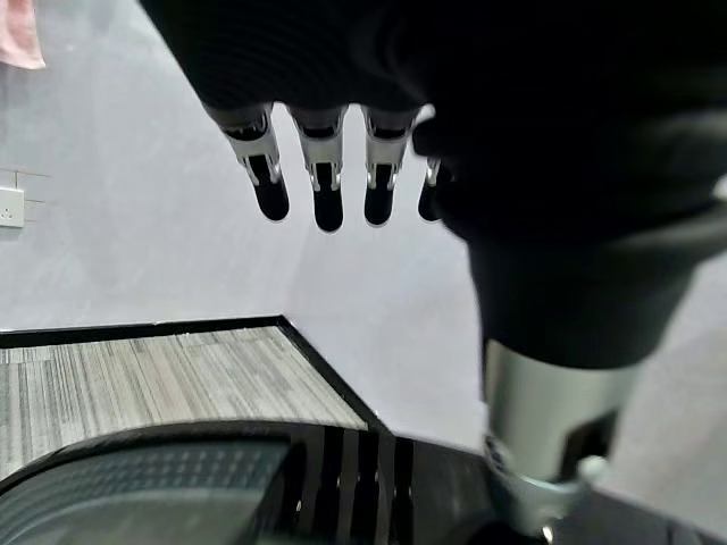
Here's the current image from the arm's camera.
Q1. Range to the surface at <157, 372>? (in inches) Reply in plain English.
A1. 34 inches from the camera.

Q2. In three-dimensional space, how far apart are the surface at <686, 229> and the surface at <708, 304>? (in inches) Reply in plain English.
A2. 27 inches or so.

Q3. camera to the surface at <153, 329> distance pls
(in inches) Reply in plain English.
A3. Its depth is about 38 inches.

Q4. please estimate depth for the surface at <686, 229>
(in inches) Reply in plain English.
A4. About 2 inches from the camera.

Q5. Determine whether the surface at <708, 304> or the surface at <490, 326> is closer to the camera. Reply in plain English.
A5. The surface at <490, 326>.

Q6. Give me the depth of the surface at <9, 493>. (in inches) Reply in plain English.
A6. I'd estimate 6 inches.

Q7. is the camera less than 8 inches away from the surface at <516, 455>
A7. yep

